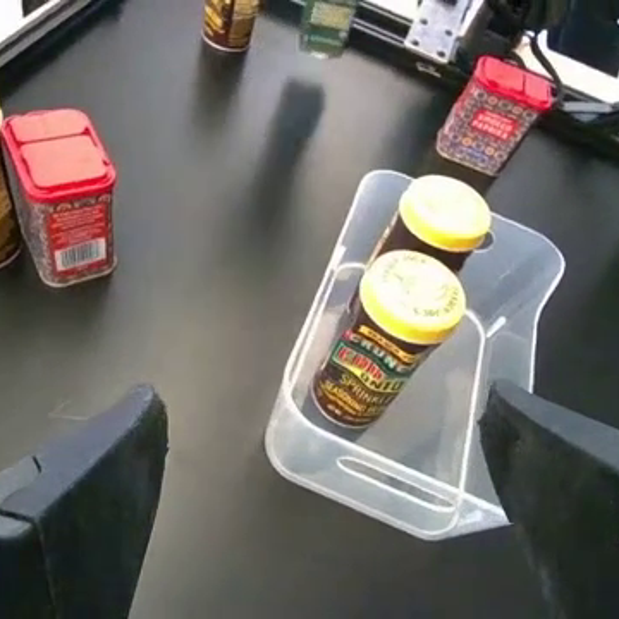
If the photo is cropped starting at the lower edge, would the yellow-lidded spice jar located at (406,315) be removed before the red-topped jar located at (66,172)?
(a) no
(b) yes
b

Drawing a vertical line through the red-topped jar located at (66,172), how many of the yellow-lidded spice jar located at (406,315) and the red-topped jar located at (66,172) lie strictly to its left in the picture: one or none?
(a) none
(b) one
a

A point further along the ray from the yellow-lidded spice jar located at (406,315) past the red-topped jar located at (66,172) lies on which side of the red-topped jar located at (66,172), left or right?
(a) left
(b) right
a

